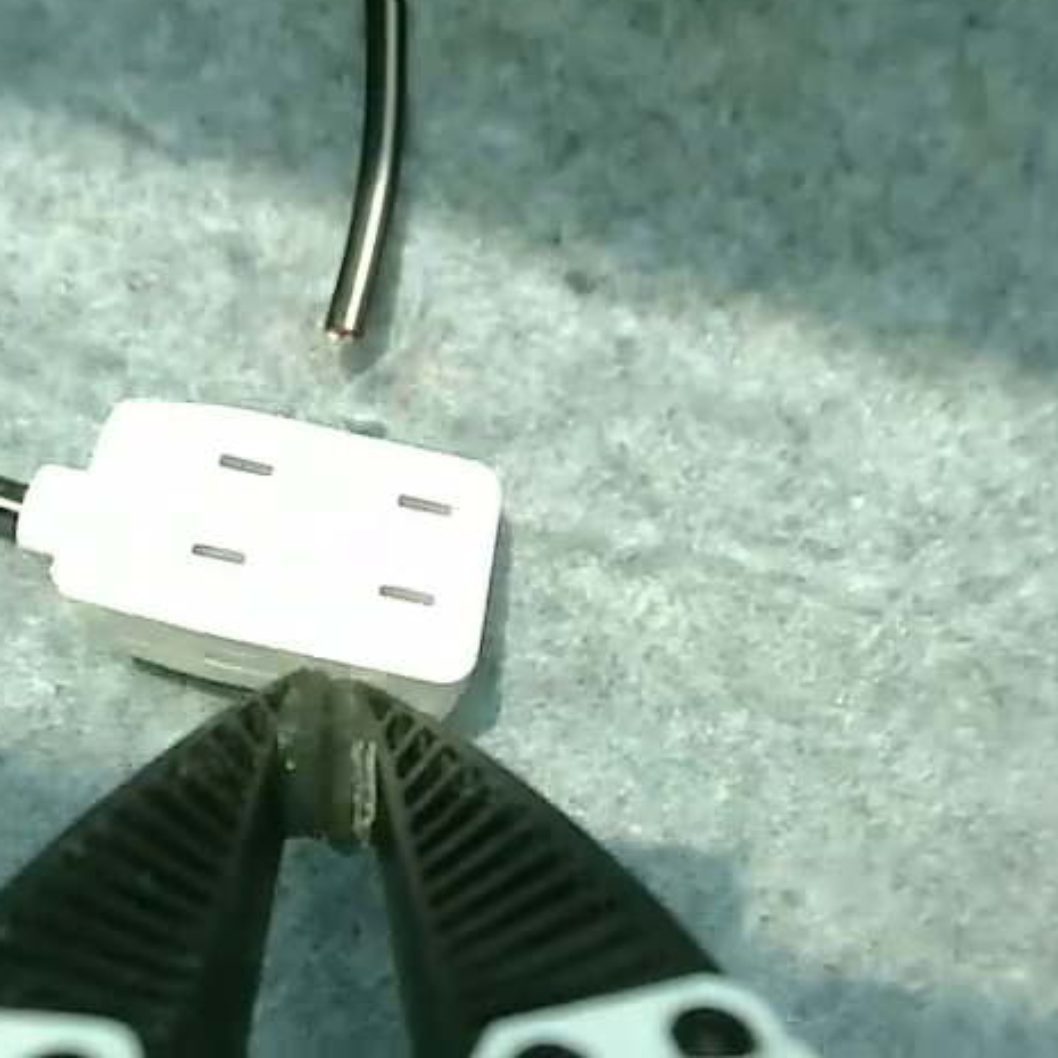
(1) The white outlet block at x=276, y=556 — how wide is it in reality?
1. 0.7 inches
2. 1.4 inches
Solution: 2.
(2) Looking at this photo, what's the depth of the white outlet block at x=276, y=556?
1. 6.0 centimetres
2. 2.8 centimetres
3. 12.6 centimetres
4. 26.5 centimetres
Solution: 3.
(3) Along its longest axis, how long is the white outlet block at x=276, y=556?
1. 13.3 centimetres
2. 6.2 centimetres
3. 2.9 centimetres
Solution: 2.
